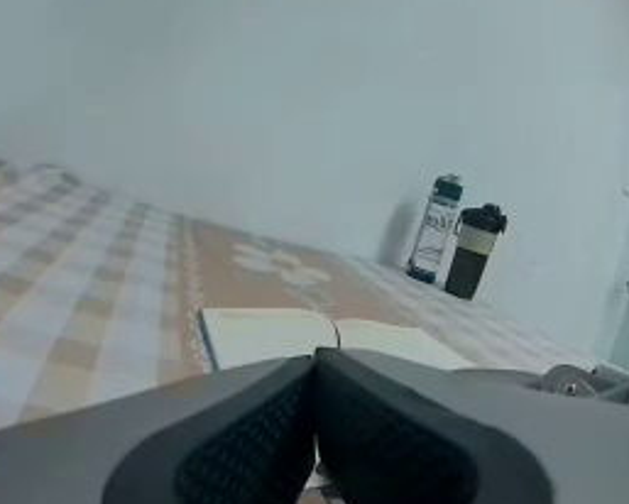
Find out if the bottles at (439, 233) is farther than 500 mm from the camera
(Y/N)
Y
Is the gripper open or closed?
The gripper is closed, with its two fingertips touching.
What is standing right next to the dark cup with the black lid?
A bottle with a pale label
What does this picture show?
A gripper with dark fingers points toward an open book with blank pages on a checked, flower-patterned cloth, with two drink containers standing near a plain pale wall.
